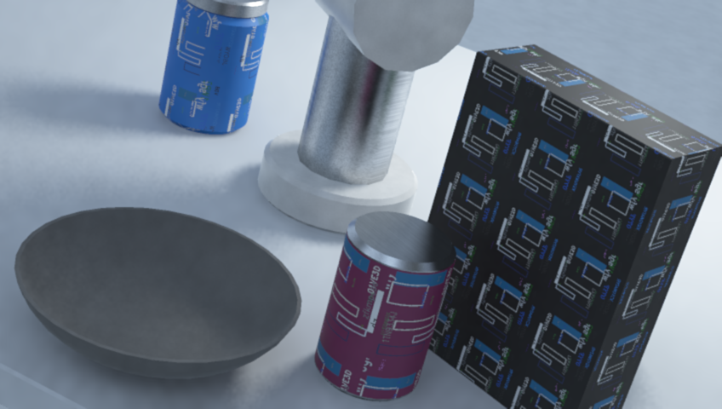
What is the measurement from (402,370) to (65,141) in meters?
0.40

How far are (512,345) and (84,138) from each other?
0.44m

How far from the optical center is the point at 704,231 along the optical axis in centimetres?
125.7

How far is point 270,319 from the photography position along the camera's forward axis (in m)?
0.90

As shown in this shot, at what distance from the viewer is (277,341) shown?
83.5cm

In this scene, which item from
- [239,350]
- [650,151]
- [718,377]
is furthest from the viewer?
[718,377]

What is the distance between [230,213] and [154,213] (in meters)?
0.12

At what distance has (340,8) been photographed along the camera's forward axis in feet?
3.32

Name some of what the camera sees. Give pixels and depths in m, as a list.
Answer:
- can [384, 305]: 0.840 m

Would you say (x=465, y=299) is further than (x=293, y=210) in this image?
No

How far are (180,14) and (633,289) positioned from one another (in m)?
0.51

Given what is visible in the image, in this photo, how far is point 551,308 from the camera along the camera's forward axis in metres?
0.86

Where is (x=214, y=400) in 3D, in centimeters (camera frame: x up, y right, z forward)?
(-12.5, -9.4, 83.9)

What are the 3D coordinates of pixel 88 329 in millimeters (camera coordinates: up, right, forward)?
(-83, -181, 868)

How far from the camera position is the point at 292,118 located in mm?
1267

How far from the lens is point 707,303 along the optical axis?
112.2 cm

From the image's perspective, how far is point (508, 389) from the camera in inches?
35.54

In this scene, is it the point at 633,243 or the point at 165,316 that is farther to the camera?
the point at 165,316
